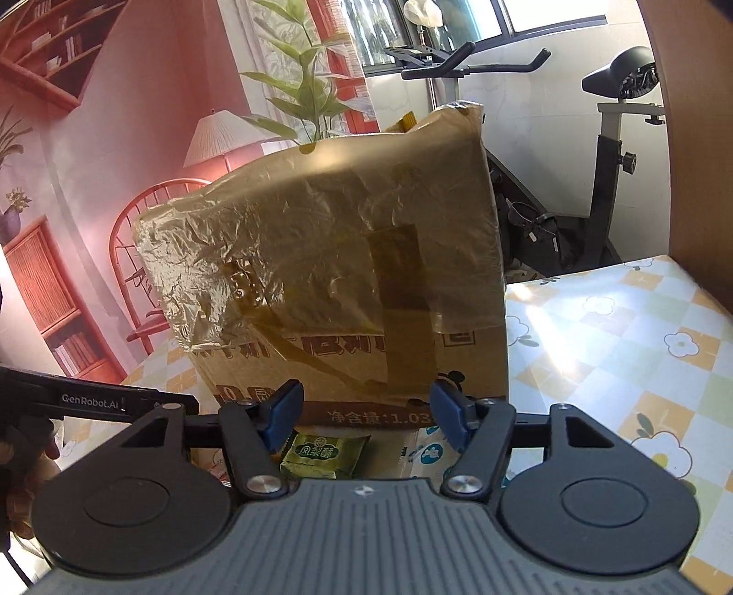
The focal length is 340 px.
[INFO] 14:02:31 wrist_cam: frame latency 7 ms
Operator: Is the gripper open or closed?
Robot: Open
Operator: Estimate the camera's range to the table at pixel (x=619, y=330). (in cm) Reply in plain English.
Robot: The camera is separated from the table at pixel (x=619, y=330) by 27.3 cm.
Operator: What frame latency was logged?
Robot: 7 ms
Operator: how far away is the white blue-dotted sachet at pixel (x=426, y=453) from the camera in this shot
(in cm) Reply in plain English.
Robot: The image puts the white blue-dotted sachet at pixel (x=426, y=453) at a depth of 20.5 cm.
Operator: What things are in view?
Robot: A taped cardboard box, a green packet, a white packet, a floral checked tablecloth, an exercise bike, a lamp, a red chair, plants and a gripper.
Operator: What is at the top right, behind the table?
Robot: An exercise bike
